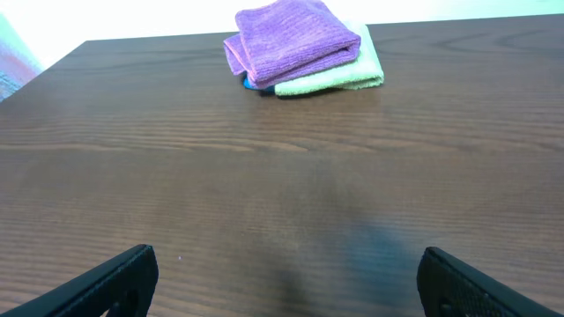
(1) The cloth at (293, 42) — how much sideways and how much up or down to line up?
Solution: Roughly 1.1 centimetres to the right and 4.5 centimetres up.
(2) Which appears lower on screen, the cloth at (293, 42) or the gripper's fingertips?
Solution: In the 2D image, the gripper's fingertips appear lower than the cloth at (293, 42).
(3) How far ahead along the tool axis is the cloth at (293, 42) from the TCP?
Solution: 31.8 centimetres from the fingertips.
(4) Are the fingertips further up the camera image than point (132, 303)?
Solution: Yes.
